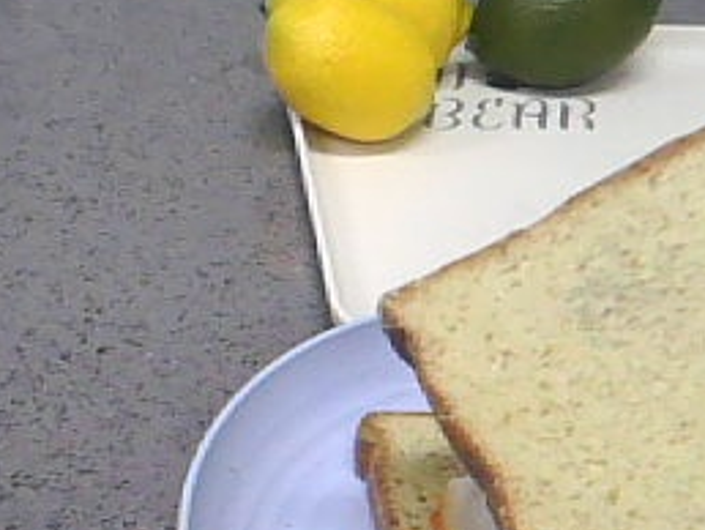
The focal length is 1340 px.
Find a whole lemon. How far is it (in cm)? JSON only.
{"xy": [353, 66], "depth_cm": 53.3}
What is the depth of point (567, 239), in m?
0.306
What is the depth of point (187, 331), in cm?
46.3
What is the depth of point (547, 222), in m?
0.313
